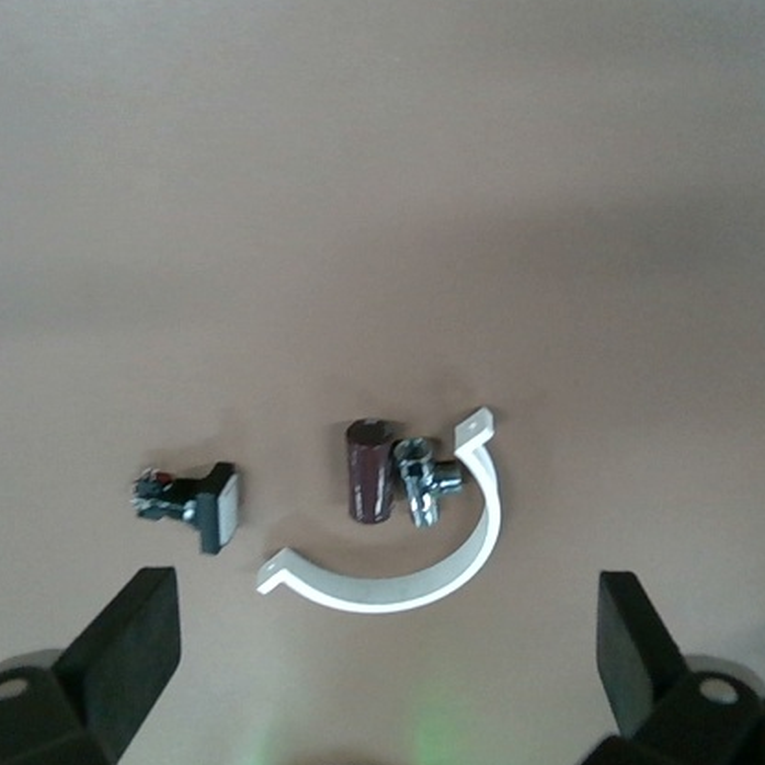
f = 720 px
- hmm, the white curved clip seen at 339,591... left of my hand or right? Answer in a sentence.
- The white curved clip seen at 339,591 lies to the gripper's left.
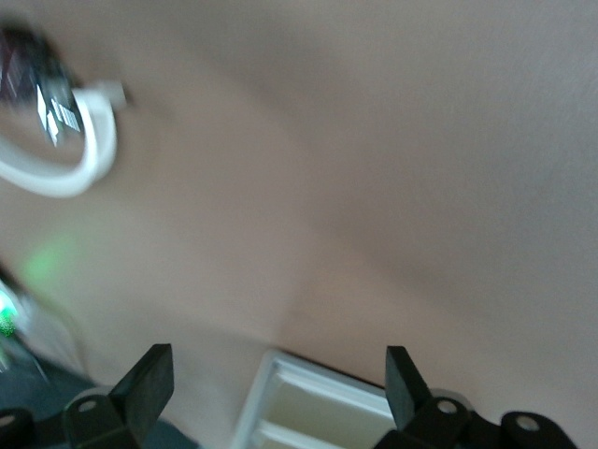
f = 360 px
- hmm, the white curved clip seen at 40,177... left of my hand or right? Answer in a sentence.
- The white curved clip seen at 40,177 lies to the gripper's left.
